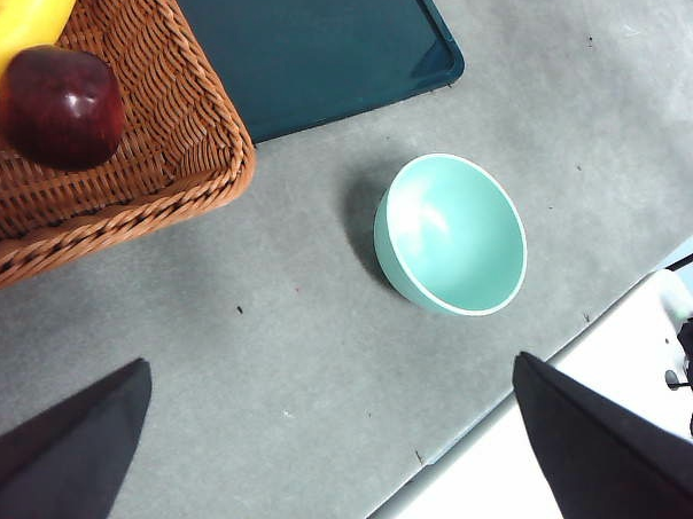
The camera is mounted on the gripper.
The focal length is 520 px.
Prompt: How far apart are the fingertips and the plum at [62, 108]? Report lengths in mm.
Response: ~217 mm.

